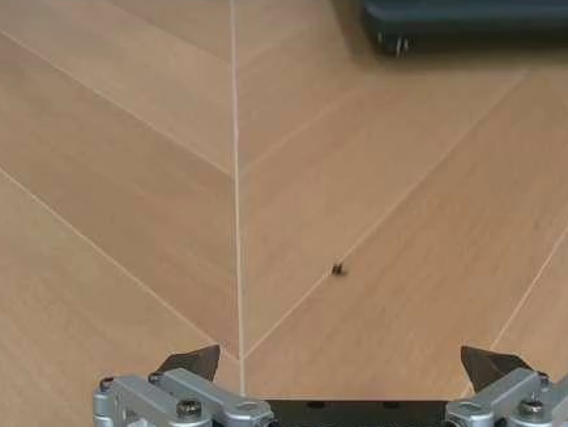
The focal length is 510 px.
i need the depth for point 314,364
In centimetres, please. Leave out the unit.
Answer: 36.3
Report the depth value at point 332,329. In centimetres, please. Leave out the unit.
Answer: 38.2
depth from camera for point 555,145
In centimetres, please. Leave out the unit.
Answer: 52.9
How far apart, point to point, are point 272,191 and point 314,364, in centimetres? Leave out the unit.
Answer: 17.6
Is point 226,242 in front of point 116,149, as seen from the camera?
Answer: Yep
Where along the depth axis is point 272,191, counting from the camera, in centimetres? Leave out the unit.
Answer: 47.8
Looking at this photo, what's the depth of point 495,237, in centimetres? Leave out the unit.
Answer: 44.6
